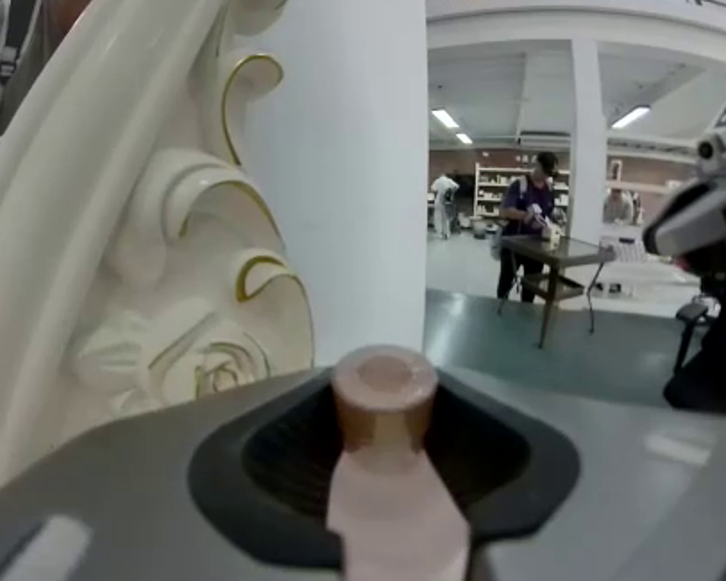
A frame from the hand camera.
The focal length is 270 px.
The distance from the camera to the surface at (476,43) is 1.62 metres.
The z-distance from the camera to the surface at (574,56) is 1.30 metres.
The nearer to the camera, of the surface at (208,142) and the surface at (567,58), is the surface at (208,142).
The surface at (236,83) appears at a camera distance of 0.10 metres.
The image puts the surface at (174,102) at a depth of 0.09 metres.
